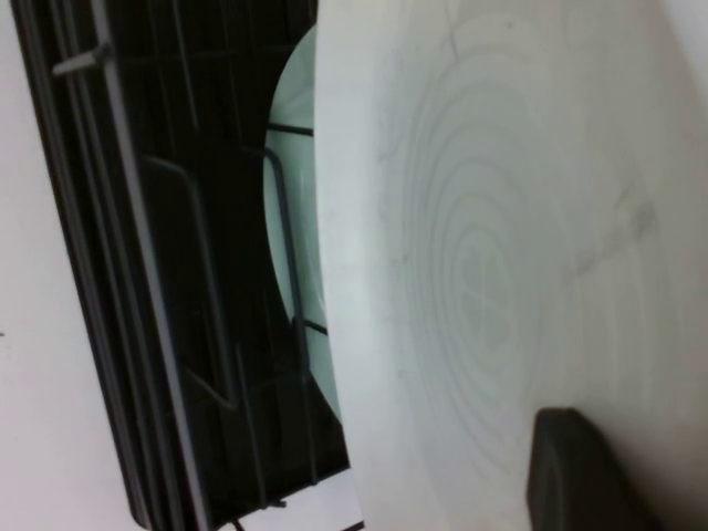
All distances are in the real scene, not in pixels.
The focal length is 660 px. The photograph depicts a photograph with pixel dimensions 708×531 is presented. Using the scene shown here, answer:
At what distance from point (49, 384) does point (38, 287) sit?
47 mm

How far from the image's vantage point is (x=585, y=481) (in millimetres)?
88

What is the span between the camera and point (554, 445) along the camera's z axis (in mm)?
101

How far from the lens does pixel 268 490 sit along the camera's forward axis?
0.337 m

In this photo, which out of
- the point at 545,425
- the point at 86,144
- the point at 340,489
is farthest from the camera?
the point at 340,489

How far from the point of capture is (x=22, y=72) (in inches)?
10.75

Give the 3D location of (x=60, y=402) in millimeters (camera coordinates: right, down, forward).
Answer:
(-134, 61, 316)

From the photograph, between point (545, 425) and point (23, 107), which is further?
point (23, 107)

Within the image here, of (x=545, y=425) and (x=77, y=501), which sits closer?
(x=545, y=425)

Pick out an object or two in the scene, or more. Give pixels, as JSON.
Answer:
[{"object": "mint-green plate", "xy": [294, 211]}]

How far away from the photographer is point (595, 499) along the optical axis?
84mm

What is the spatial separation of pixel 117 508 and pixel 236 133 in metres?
0.202

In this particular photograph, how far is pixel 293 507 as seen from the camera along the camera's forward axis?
0.406 m

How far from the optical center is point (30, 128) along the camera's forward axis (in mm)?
281

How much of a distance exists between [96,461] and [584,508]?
0.298m

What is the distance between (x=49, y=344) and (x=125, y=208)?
84mm

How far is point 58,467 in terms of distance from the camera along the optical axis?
12.70 inches

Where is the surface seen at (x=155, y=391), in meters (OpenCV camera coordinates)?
(-0.082, 0.051, 0.291)
